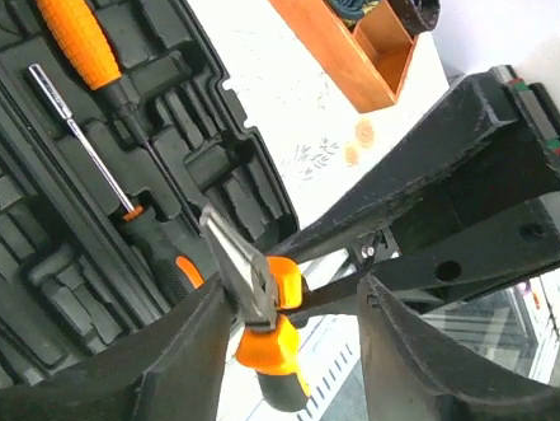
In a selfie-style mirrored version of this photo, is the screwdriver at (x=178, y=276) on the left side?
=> no
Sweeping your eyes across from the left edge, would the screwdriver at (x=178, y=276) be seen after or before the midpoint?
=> before
